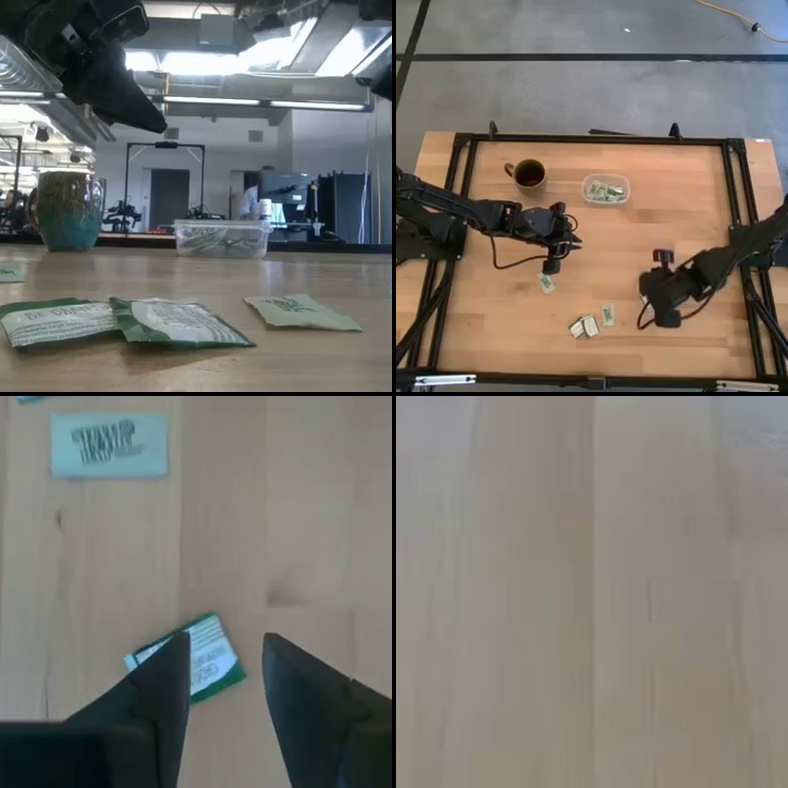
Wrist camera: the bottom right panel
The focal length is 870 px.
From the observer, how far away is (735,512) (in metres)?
0.312

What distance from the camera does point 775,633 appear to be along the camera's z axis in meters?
0.280

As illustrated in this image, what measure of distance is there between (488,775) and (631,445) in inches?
5.68

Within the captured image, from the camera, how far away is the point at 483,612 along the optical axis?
11.41 inches

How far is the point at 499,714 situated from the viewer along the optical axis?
0.265 meters

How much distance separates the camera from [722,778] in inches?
9.76

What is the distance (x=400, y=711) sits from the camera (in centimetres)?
26.7

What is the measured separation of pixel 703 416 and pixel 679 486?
0.039 meters

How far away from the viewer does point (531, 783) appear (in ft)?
0.819

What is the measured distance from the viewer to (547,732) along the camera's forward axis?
260 mm

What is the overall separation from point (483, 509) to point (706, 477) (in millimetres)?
82

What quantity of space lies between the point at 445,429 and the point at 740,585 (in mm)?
133

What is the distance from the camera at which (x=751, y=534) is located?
30.6 cm

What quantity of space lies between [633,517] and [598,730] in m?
0.087

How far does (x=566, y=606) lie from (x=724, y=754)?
0.074 metres

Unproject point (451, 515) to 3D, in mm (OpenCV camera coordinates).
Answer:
(-50, -27, 317)

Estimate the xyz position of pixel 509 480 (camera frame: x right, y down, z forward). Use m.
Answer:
(-0.030, -0.040, 0.327)

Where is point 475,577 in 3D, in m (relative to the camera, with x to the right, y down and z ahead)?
(-0.040, -0.004, 0.299)
